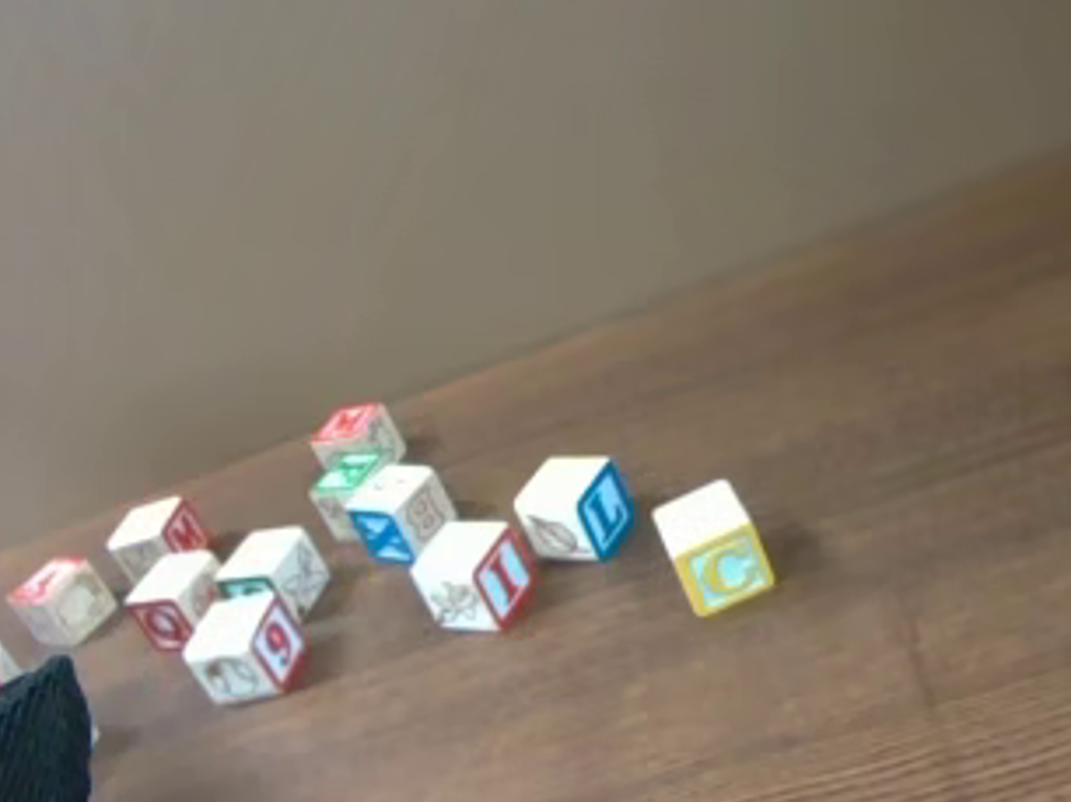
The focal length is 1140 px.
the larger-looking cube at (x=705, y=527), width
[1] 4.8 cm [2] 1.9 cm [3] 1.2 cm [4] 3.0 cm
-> 4
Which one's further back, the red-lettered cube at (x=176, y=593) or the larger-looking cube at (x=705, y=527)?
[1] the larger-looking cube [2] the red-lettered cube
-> 2
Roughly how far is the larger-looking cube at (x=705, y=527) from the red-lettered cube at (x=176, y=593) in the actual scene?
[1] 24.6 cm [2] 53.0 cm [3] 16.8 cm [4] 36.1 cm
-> 1
